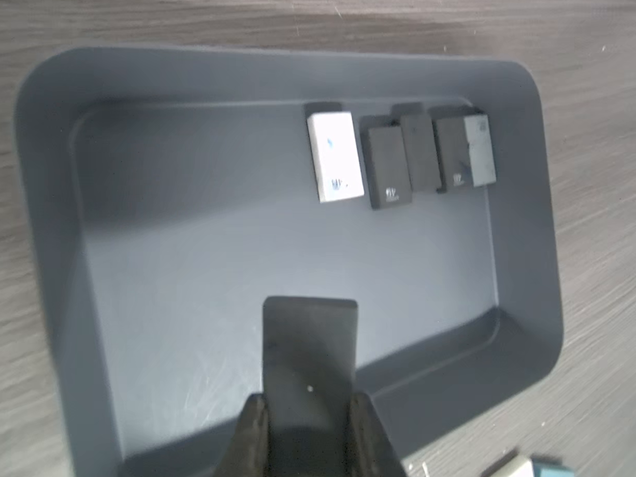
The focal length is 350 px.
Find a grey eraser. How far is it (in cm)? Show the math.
Position in the image: (479, 151)
Edge pixels: (475, 115), (485, 185)
Size in pixels = √((485 − 475)² + (185 − 115)²) = 71 px
Actual size ≈ 4.6 cm
Depth = focal length × actual size ÷ size in pixels = 350 × 4.6 ÷ 71 = 22.7 cm
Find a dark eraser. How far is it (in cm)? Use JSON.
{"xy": [309, 345], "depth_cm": 8.5}
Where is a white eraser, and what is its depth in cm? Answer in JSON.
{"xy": [335, 157], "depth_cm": 19.1}
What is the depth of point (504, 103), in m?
0.234
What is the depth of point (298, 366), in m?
0.084
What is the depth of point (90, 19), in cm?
15.4
